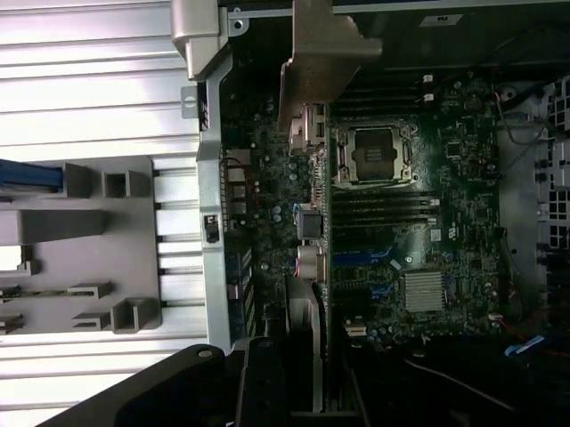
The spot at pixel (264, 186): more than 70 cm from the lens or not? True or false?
false

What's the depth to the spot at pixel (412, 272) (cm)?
about 40.0 cm

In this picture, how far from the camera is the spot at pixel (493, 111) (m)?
about 0.396 m

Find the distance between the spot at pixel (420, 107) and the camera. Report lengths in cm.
about 39.1 cm

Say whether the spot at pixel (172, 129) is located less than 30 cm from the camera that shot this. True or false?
false

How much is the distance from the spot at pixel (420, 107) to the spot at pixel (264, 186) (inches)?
about 7.7 in

